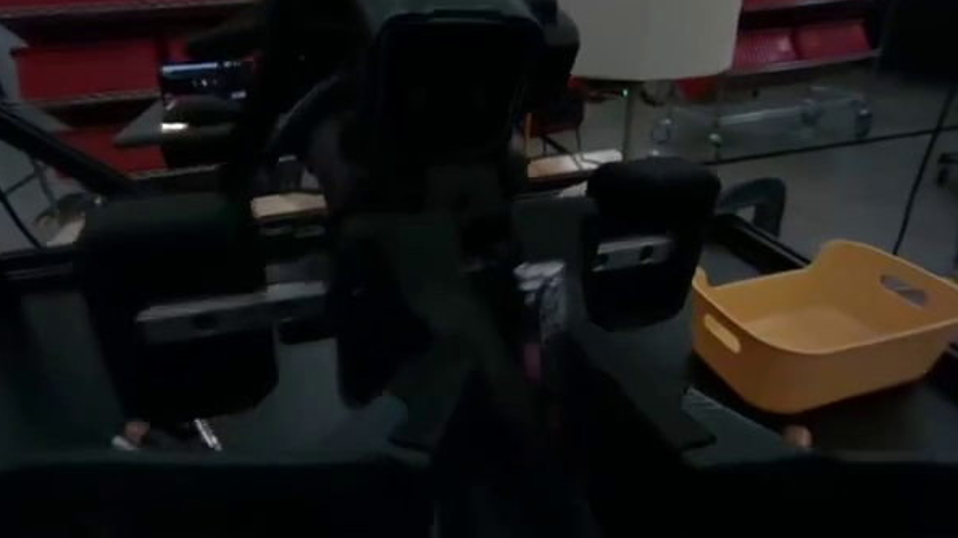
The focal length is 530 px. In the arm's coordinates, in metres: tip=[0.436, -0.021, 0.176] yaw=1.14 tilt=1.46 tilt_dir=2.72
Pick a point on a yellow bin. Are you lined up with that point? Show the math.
Yellow bin: pixel (831, 331)
Spot straight below the gripper: (517, 378)
Gap right in the image ≈ 0.249 m
Gap up in the image ≈ 0.229 m
Image right, in the arm's axes = (cos(yaw), sin(yaw)) = (cos(1.14), sin(1.14)) = (0.418, 0.909)
Image up, in the arm's axes = (-sin(yaw), cos(yaw)) = (-0.909, 0.418)
Move = gap right × image right + gap up × image up = 0.249 × (0.418, 0.909) + 0.229 × (-0.909, 0.418) = (-0.104, 0.322) m
New position = tip + move = (0.436, -0.021) + (-0.104, 0.322) = (0.332, 0.301) m
Distance to move = √((-0.104)² + 0.322²) = 0.338 m
Lined up (within 0.02 m)? 0.338 ≥ 0.02, so no
